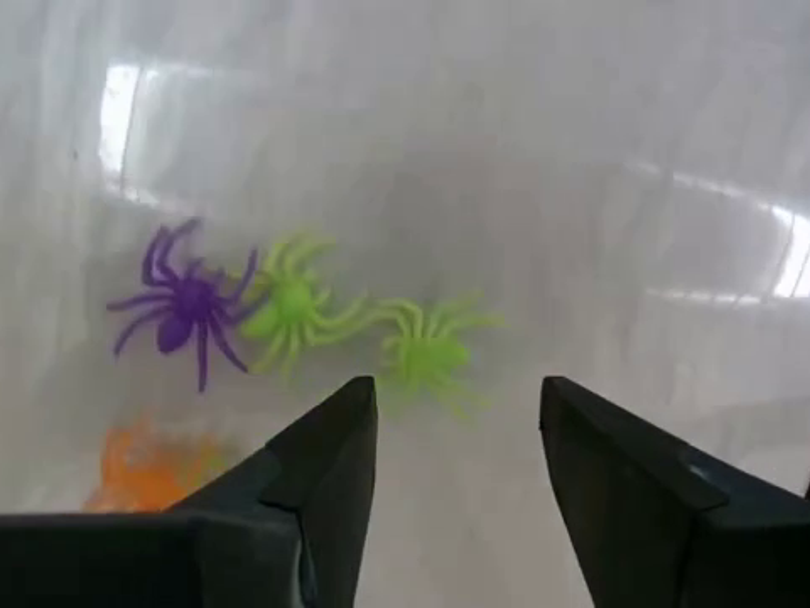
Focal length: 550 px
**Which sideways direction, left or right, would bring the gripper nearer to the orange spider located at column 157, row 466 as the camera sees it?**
left

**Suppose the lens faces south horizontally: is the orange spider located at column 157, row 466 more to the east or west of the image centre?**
east

